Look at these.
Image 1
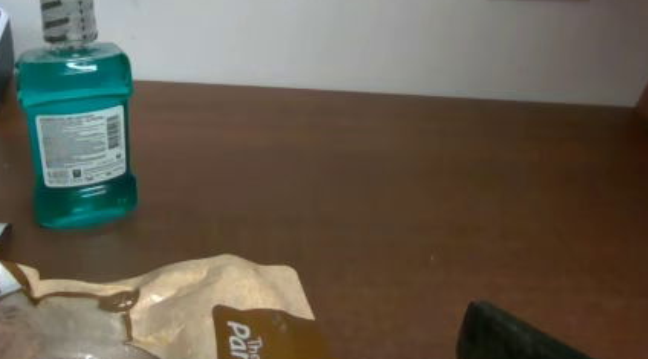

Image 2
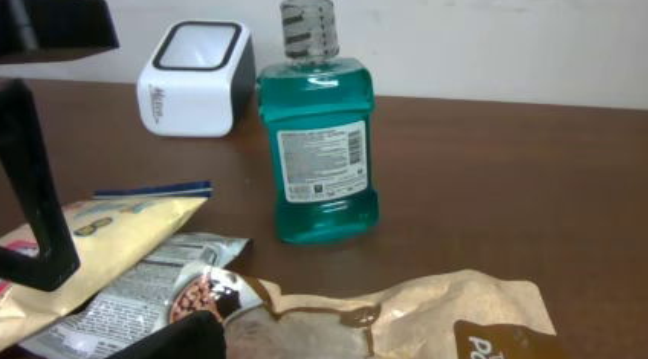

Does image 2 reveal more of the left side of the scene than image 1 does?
Yes.
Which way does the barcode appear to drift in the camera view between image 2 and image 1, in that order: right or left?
Left.
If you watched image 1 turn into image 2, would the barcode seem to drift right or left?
Right.
